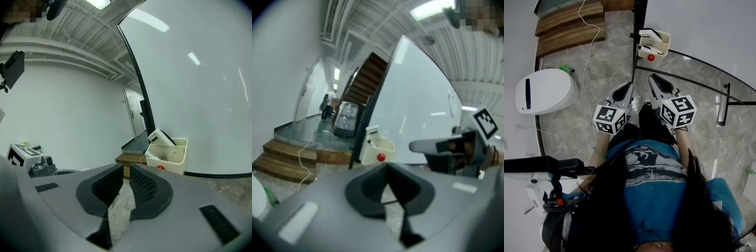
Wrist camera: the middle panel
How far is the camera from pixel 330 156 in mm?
1202

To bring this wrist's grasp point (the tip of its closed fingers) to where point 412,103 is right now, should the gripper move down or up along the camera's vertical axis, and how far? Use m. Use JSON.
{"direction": "up", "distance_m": 0.182}

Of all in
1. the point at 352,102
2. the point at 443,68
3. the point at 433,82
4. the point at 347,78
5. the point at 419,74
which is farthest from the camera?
the point at 347,78

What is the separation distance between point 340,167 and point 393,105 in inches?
59.24

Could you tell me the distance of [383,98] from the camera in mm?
337

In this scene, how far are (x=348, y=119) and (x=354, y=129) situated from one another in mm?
380

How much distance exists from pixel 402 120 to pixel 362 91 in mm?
2687

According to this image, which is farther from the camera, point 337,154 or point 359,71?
point 359,71

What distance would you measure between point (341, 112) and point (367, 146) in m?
2.23

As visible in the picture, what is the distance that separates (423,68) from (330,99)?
3.79 m

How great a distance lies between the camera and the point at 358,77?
7.054 ft

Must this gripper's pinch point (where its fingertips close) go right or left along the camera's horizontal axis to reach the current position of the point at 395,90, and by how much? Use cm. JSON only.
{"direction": "right", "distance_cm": 6.6}

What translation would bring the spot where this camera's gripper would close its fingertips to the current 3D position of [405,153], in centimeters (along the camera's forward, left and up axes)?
(30.1, -14.5, -11.6)

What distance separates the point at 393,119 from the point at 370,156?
8.22 inches

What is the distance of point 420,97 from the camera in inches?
15.57

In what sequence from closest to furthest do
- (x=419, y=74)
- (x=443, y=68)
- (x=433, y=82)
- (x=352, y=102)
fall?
(x=419, y=74) < (x=433, y=82) < (x=443, y=68) < (x=352, y=102)

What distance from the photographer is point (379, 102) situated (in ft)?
1.10

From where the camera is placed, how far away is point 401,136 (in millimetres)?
386

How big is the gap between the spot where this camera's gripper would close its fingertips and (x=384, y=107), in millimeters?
273

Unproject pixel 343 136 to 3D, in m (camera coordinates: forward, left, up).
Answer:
(2.167, 1.058, -0.320)

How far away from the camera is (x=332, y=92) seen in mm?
3094

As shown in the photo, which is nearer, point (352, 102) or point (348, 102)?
point (348, 102)

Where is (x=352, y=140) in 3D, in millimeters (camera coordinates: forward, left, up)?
(2121, 761, -424)

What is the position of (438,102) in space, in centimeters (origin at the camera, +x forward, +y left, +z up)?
(45.3, -46.5, 18.9)

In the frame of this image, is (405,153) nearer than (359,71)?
Yes

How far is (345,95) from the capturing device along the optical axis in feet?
8.75

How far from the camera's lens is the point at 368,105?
31.5cm
